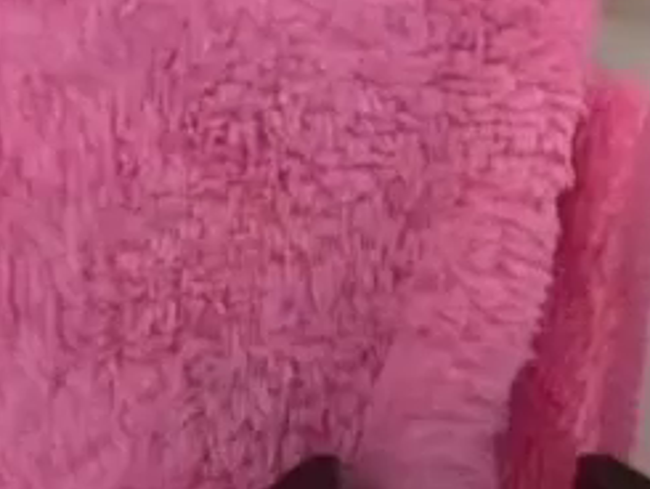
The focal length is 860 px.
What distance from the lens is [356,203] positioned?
11.6 cm

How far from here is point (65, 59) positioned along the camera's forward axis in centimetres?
13.0

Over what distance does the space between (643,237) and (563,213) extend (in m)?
0.012

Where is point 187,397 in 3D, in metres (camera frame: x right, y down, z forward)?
(-0.019, 0.021, 0.117)

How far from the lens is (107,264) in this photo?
12.3 cm

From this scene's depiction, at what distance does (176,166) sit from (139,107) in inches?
0.40

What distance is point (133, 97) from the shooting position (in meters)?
0.125

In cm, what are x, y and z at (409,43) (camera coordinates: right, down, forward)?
(1.2, -2.7, 11.9)

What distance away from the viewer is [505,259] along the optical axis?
0.109 metres

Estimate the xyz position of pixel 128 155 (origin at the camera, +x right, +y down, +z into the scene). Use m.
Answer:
(-0.027, -0.012, 0.124)

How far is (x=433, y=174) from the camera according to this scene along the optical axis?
0.377 feet

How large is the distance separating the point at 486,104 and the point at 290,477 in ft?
0.180

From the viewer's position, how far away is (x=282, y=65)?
0.398 ft

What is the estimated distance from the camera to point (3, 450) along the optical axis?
122mm

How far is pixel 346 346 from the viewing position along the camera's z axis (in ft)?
0.371

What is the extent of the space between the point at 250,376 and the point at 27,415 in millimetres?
33
